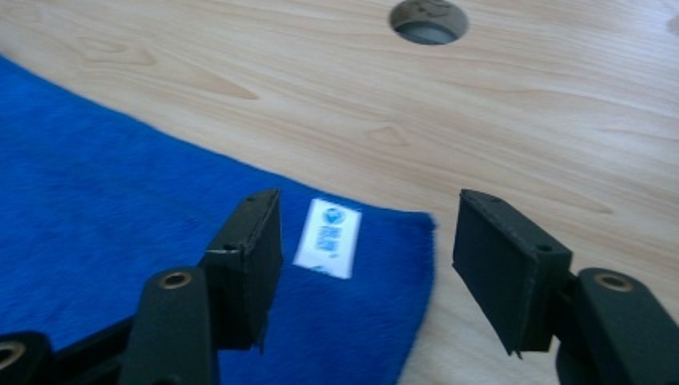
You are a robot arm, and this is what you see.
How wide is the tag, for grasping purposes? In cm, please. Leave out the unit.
2.3
